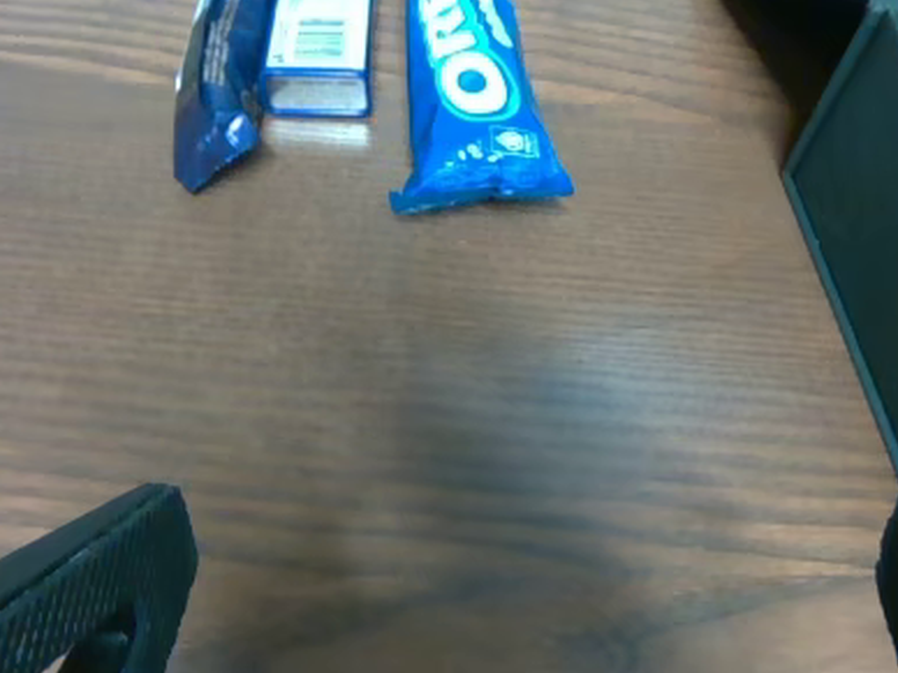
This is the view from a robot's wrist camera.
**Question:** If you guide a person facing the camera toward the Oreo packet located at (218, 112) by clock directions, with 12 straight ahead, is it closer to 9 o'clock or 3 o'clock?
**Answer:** 3 o'clock

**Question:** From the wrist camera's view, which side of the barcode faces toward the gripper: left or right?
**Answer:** right

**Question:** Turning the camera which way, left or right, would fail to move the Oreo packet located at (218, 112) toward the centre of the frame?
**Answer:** right

